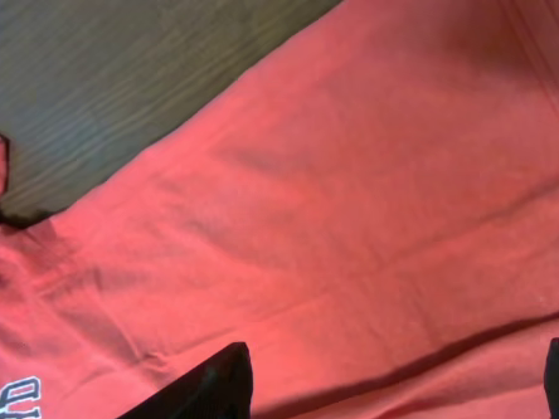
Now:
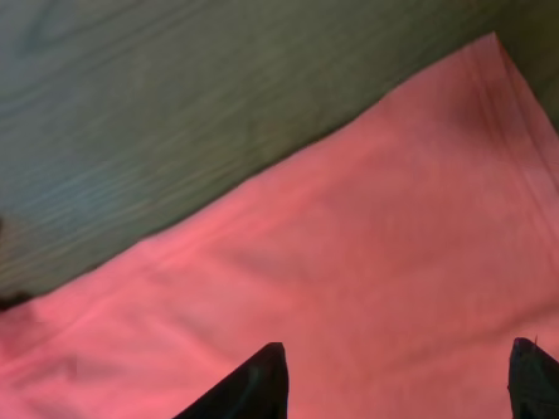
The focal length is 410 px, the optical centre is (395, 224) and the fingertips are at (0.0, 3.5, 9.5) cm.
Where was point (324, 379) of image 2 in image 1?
[336, 269]
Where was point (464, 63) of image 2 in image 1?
out of view
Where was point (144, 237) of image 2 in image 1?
[148, 145]
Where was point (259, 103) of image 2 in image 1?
out of view
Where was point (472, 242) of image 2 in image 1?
[482, 118]
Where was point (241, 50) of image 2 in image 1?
out of view
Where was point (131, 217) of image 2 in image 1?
[135, 125]
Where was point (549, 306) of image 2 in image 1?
out of view
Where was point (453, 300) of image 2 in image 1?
[464, 181]
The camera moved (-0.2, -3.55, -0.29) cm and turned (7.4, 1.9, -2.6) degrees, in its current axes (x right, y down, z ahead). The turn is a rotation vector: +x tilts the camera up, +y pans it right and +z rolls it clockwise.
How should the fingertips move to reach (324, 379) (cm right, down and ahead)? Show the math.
Same point in image 1: (336, 269)
Lens distortion: small
With the camera's turn undone = (336, 269) rotated by (-7.4, -1.9, 2.6) degrees = (317, 321)
Disparity in y = 321 - 379 = -58 px
Pixels from centre = 321 - 224 = 97 px
Depth = (focal length * move down - pixels from centre * move ahead) / disparity = (410 * (-3.55) - 97 * (-0.29)) / (-58) = (-1455.5 - (-28.13)) / (-58) = -1427.37 / (-58) = 24.6 cm
Right of the camera = (x - centre x) * depth / focal length = (324 - 395) * 24.6 / 410 = -4.3 cm
Down from the camera = (y - centre y) * depth / focal length = (379 - 224) * 24.6 / 410 = 9.3 cm
From the fingertips = (right, down, depth) - fingertips = (-4.3, 9.3, 24.6) - (0.0, 3.5, 9.5) = (-4.3, 5.8, 15.1) cm
Would closing now pinch that exact spot? no
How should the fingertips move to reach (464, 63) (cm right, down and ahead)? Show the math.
Same point in image 1: out of view, so can't triangulate
Estimated depth ≈ 22.5 cm
Right of the camera = (x - centre x) * depth / focal length = (464 - 395) * 22.5 / 410 = 3.8 cm
Down from the camera = (y - centre y) * depth / focal length = (63 - 224) * 22.5 / 410 = -8.8 cm
From the fingertips = (right, down, depth) - fingertips = (3.8, -8.8, 22.5) - (0.0, 3.5, 9.5) = (3.8, -12.3, 13.0) cm
Would closing now pinch that exact spot? no
